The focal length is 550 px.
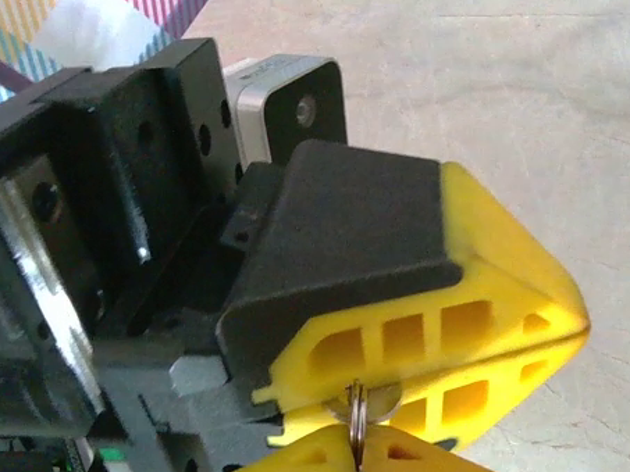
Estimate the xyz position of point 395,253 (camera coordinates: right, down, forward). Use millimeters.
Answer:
(13, 3, 86)

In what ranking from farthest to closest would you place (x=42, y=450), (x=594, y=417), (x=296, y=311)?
(x=42, y=450) > (x=594, y=417) > (x=296, y=311)

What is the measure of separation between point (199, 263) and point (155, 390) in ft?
0.084

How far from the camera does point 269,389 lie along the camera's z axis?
8.6 centimetres

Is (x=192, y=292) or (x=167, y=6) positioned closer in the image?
(x=192, y=292)

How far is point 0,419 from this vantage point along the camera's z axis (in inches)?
4.08

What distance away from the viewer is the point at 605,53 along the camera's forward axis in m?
0.261

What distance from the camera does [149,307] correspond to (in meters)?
0.090

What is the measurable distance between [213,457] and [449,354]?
4.7cm

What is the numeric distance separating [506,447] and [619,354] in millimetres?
61

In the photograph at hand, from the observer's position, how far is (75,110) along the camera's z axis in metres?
0.085

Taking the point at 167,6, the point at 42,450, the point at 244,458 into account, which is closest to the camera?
the point at 244,458

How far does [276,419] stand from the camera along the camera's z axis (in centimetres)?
9.3

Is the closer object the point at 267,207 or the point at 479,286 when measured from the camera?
the point at 479,286

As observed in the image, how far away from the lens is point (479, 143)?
0.287m

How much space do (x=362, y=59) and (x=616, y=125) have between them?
6.80 inches

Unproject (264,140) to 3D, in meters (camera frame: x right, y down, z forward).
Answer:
(-0.014, -0.027, 0.157)

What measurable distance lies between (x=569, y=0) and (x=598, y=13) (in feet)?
0.063

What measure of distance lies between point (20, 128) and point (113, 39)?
1.768 feet

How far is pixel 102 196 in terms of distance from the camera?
92 mm

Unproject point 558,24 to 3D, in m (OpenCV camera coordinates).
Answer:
(0.129, -0.112, 0.283)

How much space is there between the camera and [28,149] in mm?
82

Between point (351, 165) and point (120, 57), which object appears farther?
point (120, 57)
